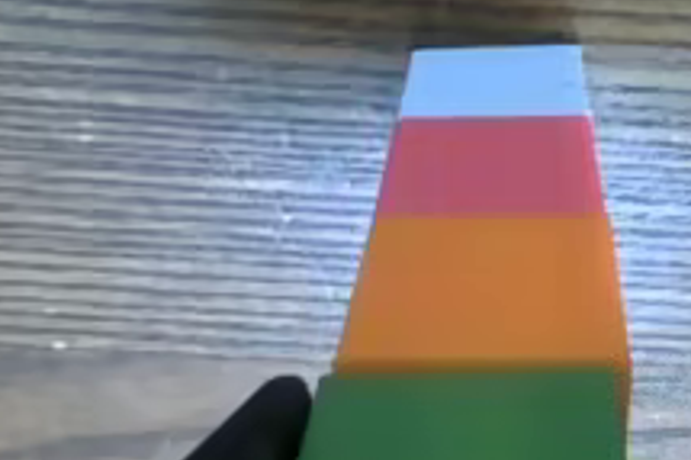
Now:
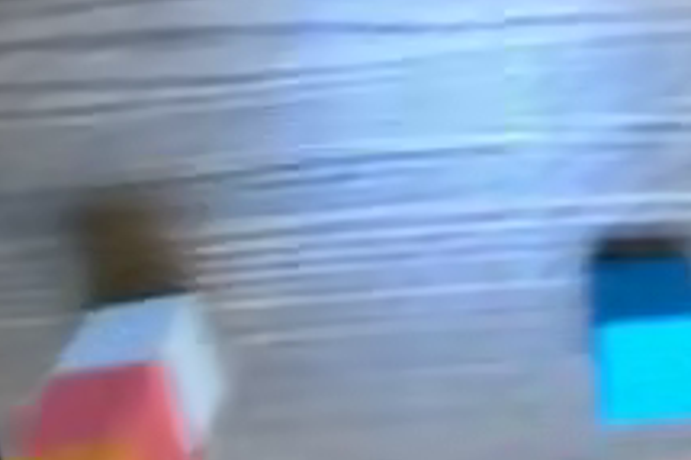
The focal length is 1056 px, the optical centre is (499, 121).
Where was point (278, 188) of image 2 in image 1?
out of view
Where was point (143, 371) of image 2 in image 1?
[558, 126]
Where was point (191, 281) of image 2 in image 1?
[575, 24]
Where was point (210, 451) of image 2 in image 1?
hidden
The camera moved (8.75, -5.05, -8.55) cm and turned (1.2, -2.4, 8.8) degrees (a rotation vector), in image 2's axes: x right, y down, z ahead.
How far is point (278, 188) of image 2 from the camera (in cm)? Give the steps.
Same point in image 1: out of view, so can't triangulate
Depth ≈ 23.6 cm
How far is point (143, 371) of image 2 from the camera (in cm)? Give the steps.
Same point in image 1: (558, 126)
Lens distortion: small
Without the rotation = (558, 126) rotated by (-1.2, 2.4, -8.8) degrees = (604, 136)
Shift in x = 604 − 143 = 461 px
Pixels from centre = 604 − 499 = 105 px
Depth = (focal length × move right − pixels from centre × move ahead) / shift = (1056 × 8.75 − 105 × (-8.55)) / 461 = (9240 − (-897.75)) / 461 = 10137.75 / 461 = 22.0 cm
